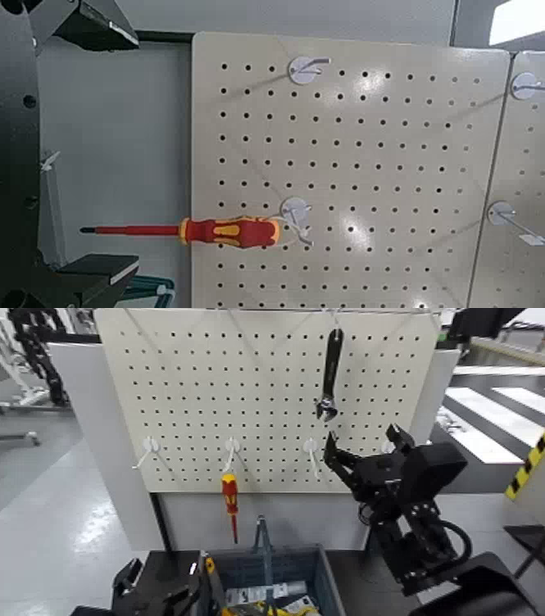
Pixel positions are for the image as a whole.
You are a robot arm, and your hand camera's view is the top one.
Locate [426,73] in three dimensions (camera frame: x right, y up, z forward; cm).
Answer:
(19.1, 10.6, 34.9)

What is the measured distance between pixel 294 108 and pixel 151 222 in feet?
0.844

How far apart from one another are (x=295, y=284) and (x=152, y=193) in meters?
0.238

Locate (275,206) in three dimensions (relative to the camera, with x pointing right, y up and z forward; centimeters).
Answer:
(0.2, -6.6, 36.8)

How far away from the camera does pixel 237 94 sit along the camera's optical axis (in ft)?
1.128

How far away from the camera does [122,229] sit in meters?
0.281

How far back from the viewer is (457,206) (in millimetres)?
378

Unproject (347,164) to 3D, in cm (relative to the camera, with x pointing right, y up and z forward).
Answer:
(9.5, -1.0, 36.2)

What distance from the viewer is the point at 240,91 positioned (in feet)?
1.127

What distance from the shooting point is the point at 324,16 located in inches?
14.07

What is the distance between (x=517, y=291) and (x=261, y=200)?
397 millimetres

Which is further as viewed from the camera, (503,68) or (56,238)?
(56,238)

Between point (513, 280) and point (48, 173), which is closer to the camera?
point (48, 173)

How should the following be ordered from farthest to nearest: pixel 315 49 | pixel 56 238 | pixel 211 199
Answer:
pixel 56 238 → pixel 211 199 → pixel 315 49

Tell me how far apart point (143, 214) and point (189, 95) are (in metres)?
0.182

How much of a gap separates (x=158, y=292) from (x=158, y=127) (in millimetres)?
205

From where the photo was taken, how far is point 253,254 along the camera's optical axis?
0.377 meters

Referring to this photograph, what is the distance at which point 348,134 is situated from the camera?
35.6 cm

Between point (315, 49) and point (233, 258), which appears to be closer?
point (315, 49)

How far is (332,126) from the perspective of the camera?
35.4 cm

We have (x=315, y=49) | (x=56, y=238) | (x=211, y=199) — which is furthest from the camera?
(x=56, y=238)

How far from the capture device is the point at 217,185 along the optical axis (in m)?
0.361

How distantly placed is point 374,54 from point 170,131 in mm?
282
